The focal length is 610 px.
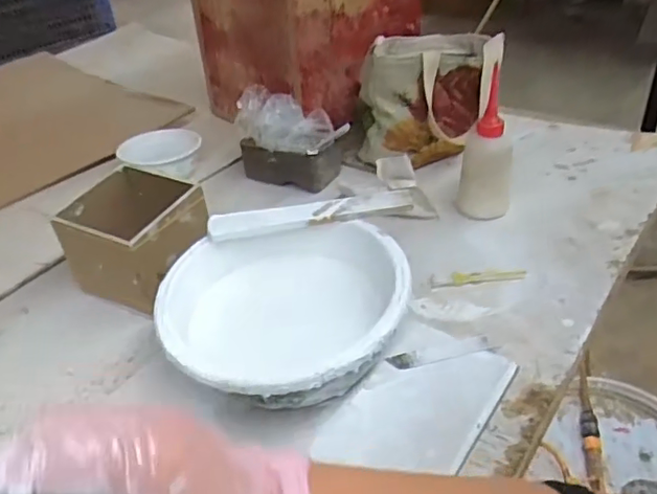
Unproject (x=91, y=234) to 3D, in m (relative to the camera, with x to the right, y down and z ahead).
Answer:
(-0.241, -0.012, 0.616)

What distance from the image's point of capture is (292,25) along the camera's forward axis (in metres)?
0.78

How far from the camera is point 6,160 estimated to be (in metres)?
0.95

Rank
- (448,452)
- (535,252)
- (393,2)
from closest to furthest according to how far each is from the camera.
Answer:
(448,452), (535,252), (393,2)

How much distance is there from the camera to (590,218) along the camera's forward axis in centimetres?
70.1

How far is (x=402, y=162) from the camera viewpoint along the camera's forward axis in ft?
2.46

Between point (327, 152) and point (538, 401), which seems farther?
point (327, 152)

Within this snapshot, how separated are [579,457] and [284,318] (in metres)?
0.57

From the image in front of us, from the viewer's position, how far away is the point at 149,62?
1233 mm

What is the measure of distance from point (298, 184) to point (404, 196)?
0.23 meters

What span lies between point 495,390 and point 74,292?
1.525ft

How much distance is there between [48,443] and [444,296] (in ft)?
1.53

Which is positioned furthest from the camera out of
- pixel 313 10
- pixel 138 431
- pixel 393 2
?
pixel 393 2

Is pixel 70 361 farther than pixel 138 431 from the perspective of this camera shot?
Yes

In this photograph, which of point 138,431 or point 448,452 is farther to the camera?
point 448,452

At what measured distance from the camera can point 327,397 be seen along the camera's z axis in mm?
504

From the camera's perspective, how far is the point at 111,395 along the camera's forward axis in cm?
55.7

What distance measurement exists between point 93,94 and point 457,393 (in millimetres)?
880

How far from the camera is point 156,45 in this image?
1277 mm

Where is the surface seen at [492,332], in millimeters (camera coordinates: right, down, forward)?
(159, 83, 588)

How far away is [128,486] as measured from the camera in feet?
0.72

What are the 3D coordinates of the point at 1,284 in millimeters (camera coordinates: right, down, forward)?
(-379, 43, 703)

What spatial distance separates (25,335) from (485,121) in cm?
55.6
